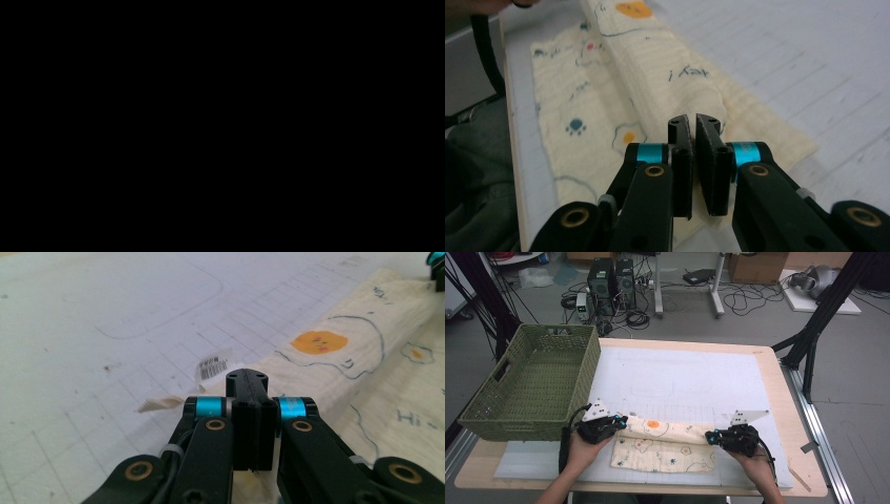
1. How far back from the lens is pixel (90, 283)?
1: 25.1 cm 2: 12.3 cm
1
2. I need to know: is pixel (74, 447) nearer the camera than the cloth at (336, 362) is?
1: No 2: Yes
2
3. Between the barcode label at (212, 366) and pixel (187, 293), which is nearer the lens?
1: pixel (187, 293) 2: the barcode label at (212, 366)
2
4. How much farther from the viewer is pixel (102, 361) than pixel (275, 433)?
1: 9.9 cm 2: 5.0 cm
1
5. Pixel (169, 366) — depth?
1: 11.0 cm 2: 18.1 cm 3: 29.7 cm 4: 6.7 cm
2
